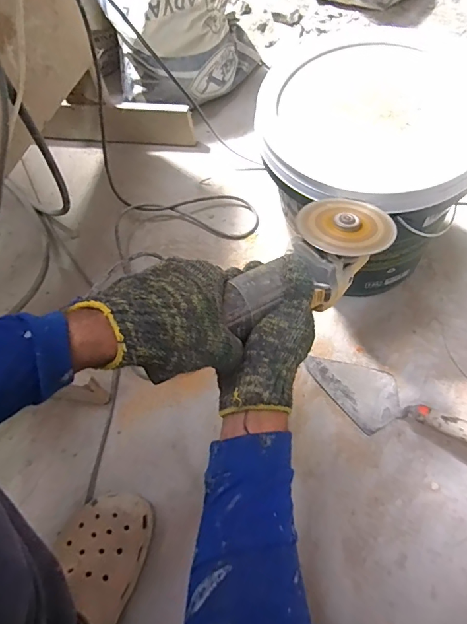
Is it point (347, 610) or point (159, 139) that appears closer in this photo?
point (347, 610)

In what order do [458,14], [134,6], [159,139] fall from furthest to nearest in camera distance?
[458,14] > [159,139] > [134,6]

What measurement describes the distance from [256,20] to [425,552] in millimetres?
1359

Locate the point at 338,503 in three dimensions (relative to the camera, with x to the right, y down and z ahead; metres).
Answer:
(0.155, 0.274, 0.631)

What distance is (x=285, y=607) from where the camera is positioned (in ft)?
1.071

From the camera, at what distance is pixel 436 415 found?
589 mm

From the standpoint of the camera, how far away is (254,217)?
0.843 metres

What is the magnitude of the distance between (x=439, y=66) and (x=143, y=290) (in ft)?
1.623

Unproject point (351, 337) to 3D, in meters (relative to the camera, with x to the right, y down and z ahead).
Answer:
(0.207, 0.041, 0.717)

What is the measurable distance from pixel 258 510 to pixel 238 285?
0.600ft

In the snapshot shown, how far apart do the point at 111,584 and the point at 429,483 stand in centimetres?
44.8

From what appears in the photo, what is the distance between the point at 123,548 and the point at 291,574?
352 millimetres

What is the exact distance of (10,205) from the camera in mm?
963

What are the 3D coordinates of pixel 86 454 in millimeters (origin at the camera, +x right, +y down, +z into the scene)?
(-228, 219, 721)

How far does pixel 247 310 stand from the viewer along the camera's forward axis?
1.251 ft

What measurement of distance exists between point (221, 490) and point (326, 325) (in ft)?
1.427

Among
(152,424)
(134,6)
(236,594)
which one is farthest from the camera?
(134,6)

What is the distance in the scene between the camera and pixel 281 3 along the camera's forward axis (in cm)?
120.6

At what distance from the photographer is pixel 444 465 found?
0.619 metres

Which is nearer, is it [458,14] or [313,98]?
[313,98]

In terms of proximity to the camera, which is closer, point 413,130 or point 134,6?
point 413,130

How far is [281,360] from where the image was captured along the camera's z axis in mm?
370

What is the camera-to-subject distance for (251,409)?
0.370 metres
